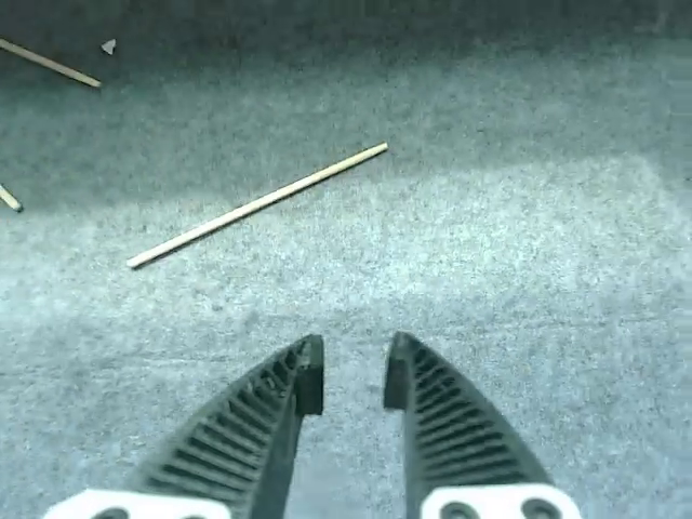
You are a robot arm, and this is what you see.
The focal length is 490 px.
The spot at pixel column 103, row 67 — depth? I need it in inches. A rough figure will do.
Roughly 14 inches from the viewpoint.
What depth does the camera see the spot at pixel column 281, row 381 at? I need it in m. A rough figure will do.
The camera is 0.11 meters from the spot at pixel column 281, row 381.
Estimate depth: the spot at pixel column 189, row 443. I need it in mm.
Close to 90 millimeters.
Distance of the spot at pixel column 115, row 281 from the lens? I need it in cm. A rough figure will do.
Close to 32 centimeters.
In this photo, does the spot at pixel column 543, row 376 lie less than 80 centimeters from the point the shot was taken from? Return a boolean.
True
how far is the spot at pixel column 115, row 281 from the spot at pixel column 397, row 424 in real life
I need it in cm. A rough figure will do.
It's about 20 centimeters.
